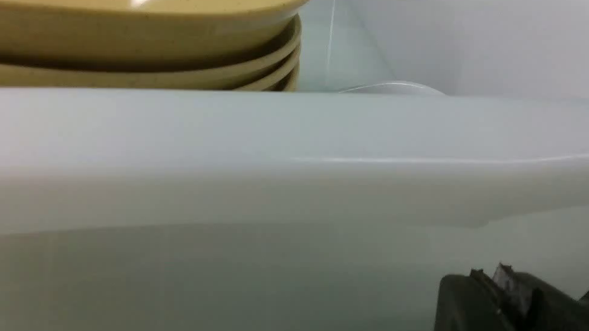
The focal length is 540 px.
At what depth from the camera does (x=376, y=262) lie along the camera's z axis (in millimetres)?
171

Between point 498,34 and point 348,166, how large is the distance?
22.9cm

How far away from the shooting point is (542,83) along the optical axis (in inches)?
10.98

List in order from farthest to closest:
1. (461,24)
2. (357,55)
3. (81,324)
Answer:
(357,55) > (461,24) > (81,324)

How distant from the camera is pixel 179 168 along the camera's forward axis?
12.1cm

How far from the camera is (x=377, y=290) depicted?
0.19 meters

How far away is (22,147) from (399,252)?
10.8 cm

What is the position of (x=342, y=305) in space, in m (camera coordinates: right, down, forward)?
(0.017, 0.050, 0.195)

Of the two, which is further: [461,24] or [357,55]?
[357,55]

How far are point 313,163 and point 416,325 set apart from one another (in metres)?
0.12

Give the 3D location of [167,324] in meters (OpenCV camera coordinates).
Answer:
(-0.043, 0.054, 0.184)

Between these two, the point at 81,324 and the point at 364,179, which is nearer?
the point at 364,179

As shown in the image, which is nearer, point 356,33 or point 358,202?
point 358,202

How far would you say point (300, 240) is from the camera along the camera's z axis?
15.2cm

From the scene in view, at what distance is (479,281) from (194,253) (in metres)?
0.08

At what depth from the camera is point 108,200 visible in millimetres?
125

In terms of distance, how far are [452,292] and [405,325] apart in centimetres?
11.8

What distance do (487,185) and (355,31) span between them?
0.42 metres

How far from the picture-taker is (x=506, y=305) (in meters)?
0.10

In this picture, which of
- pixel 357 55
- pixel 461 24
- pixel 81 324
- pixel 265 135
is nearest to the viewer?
pixel 265 135

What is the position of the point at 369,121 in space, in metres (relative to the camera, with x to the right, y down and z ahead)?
(0.019, -0.011, 0.141)

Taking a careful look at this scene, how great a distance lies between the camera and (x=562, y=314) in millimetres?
97

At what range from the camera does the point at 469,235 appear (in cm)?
16.5
